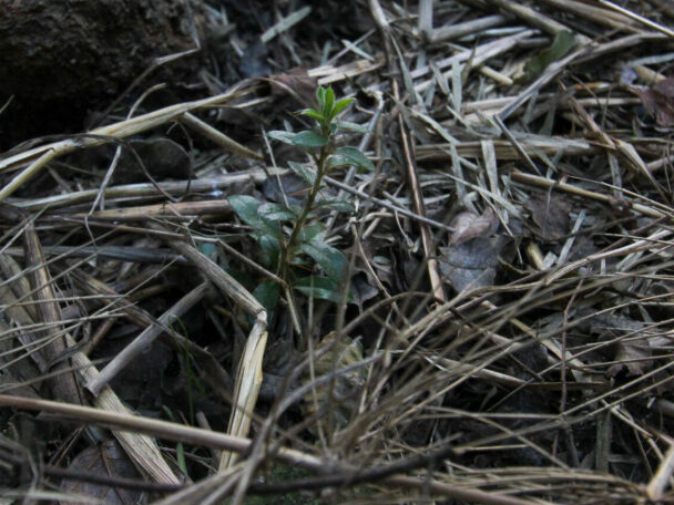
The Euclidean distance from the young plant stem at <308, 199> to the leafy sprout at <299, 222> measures 15 mm.
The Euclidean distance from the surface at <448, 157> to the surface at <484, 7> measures 160 mm.
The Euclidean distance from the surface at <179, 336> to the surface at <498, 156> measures 246 mm.
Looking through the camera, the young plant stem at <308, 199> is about 534 mm away.
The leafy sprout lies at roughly 542 mm from the camera.
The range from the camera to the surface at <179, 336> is 569 mm.
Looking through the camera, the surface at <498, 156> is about 660 mm away.
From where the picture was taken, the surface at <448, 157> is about 657 mm away.
